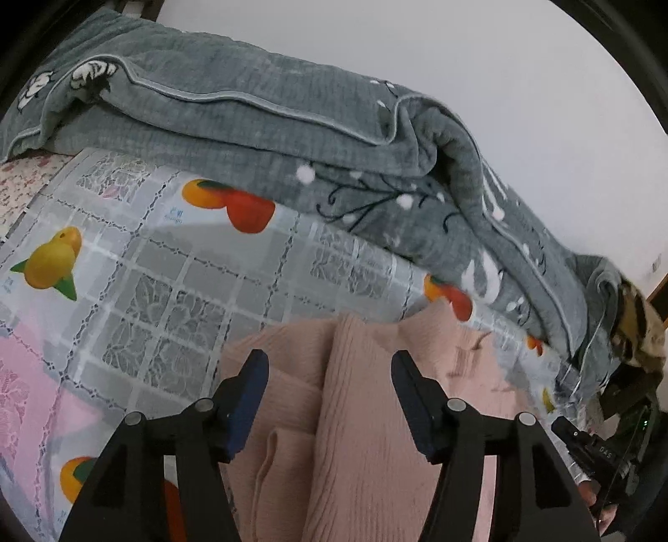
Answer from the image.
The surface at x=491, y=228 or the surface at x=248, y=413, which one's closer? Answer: the surface at x=248, y=413
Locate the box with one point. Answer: not in view
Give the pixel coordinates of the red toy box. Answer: can't see any red toy box
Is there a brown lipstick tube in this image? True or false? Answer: false
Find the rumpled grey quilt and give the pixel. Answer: x=259, y=125
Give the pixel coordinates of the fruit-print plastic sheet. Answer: x=146, y=300
